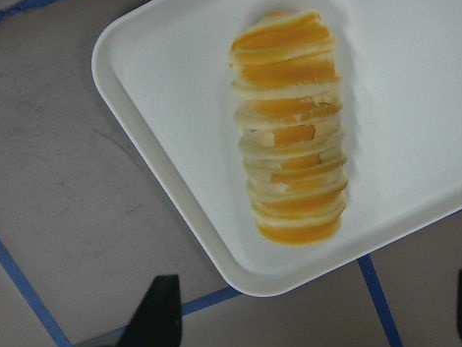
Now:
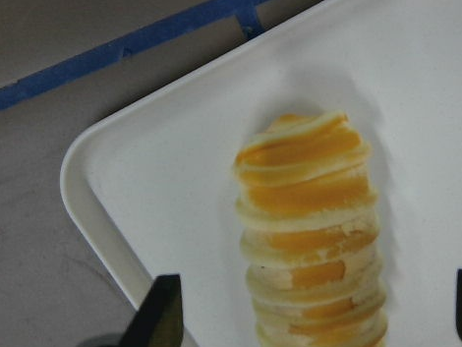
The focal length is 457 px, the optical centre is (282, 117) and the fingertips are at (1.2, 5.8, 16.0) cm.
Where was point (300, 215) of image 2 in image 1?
[280, 87]
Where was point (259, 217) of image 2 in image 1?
[249, 89]
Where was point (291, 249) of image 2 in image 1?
[273, 113]
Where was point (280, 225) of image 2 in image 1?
[265, 94]
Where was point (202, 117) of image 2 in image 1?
[204, 15]
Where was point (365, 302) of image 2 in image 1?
[330, 159]
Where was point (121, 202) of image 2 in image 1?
[139, 86]
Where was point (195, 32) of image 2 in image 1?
out of view
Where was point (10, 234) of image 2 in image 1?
[49, 111]
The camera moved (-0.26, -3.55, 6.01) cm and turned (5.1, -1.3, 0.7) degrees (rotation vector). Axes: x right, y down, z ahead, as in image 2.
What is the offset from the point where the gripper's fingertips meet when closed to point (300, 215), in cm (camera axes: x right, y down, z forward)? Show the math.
Match in image 1: (280, 87)
Lens distortion: small
Without the rotation = (280, 87) rotated by (-5.1, 1.3, -0.7) degrees = (290, 128)
Parallax in y = 128 − 215 = -87 px
Pixels from centre = 128 − 117 = 11 px
Depth = (focal length × move down − pixels from centre × move ahead) / parallax = (457 × (-3.55) − 11 × 6.01) / (-87) = (-1622.35 − 66.11) / (-87) = -1688.46 / (-87) = 19.4 cm
Right of the camera = (x − centre x) × depth / focal length = (300 − 282) × 19.4 / 457 = 0.8 cm
Down from the camera = (y − centre y) × depth / focal length = (215 − 117) × 19.4 / 457 = 4.2 cm
Offset = (right, down, depth) − fingertips = (0.8, 4.2, 19.4) − (1.2, 5.8, 16.0) = (-0.4, -1.6, 3.4) cm
Between the fingers? no
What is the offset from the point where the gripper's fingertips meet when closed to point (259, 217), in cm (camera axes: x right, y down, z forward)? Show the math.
Match in image 1: (249, 89)
Lens distortion: small
Without the rotation = (249, 89) rotated by (-5.1, 1.3, -0.7) degrees = (259, 130)
Parallax in y = 130 − 217 = -87 px
Pixels from centre = 130 − 117 = 13 px
Depth = (focal length × move down − pixels from centre × move ahead) / parallax = (457 × (-3.55) − 13 × 6.01) / (-87) = (-1622.35 − 78.13) / (-87) = -1700.48 / (-87) = 19.5 cm
Right of the camera = (x − centre x) × depth / focal length = (259 − 282) × 19.5 / 457 = -1.0 cm
Down from the camera = (y − centre y) × depth / focal length = (217 − 117) × 19.5 / 457 = 4.3 cm
Offset = (right, down, depth) − fingertips = (-1.0, 4.3, 19.5) − (1.2, 5.8, 16.0) = (-2.2, -1.5, 3.5) cm
Between the fingers? no
